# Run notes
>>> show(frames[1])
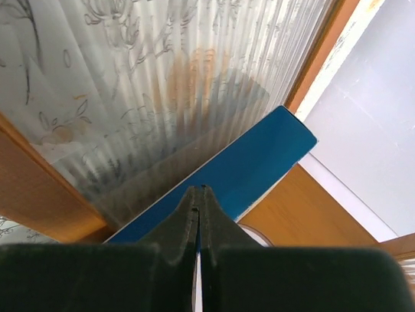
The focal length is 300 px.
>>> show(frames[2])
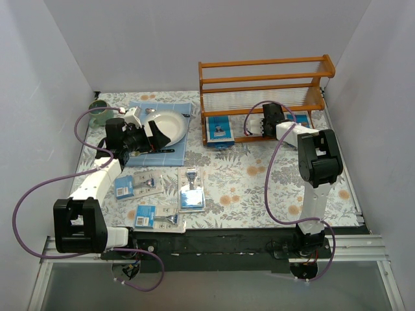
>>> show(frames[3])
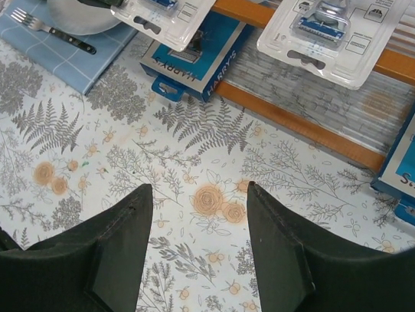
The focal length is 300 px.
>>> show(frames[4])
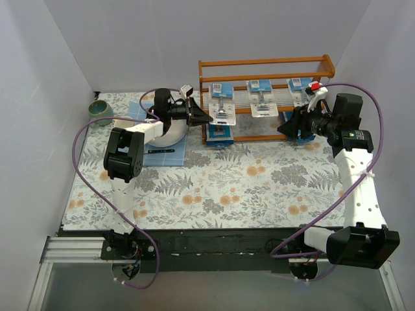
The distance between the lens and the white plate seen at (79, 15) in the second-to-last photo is 53.6 cm.
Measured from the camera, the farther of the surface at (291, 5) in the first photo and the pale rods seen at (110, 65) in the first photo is the surface at (291, 5) in the first photo.
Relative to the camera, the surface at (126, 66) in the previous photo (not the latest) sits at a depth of 51.6 cm.
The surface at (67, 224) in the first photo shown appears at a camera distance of 11.8 cm.
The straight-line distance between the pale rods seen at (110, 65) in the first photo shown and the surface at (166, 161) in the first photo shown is 10.6 cm.
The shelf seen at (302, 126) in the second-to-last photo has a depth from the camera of 39.9 cm.
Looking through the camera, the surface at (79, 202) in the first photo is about 11.2 cm away.
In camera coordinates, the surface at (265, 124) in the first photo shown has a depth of 17.3 cm.
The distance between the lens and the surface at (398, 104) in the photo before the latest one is 39.7 cm.
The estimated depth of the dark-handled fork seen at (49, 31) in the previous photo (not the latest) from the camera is 56.3 cm.
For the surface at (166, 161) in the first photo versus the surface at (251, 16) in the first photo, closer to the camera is the surface at (251, 16) in the first photo.
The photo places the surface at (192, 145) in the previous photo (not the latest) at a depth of 45.4 cm.
